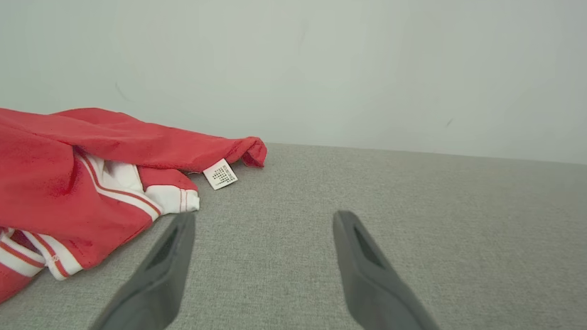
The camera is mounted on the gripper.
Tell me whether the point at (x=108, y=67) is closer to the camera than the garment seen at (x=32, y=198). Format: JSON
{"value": false}

